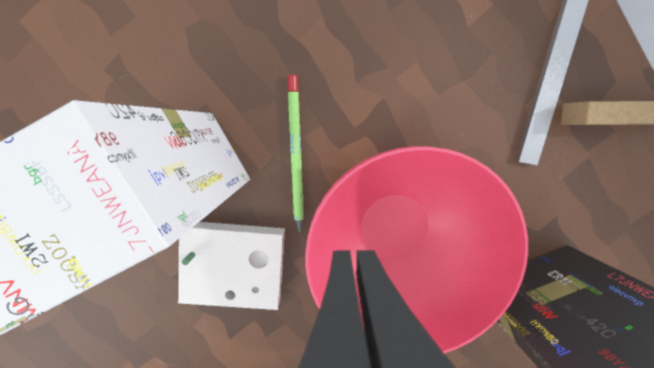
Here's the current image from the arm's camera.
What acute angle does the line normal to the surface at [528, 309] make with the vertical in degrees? 90
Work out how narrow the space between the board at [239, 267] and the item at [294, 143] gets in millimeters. 11
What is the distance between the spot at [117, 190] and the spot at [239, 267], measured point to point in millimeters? 164
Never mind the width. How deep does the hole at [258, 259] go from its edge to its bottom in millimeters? 6
